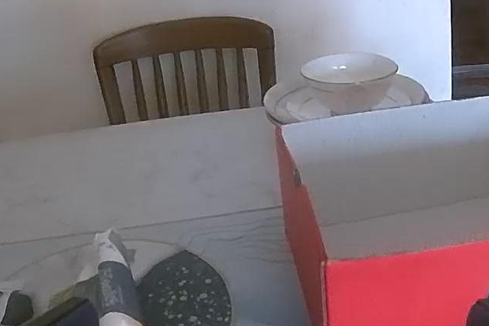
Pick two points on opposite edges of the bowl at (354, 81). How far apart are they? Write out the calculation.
Physical span ~ 9.1 cm
Opposite edges: (314, 86), (393, 77)
Span in the image = sqrt((393 - 314)**2 + (86 - 77)**2) = 80 px
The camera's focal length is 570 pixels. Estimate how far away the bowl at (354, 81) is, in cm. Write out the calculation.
Depth = focal length * physical span / span in the image = 570 * 9.1 / 80 = 64.8 cm
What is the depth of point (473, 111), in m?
0.498
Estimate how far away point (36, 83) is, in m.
1.404
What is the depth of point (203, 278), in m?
0.479
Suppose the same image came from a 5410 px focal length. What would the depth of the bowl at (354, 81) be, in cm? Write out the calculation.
Depth = focal length * physical span / span in the image = 5410 * 9.1 / 80 = 615.4 cm
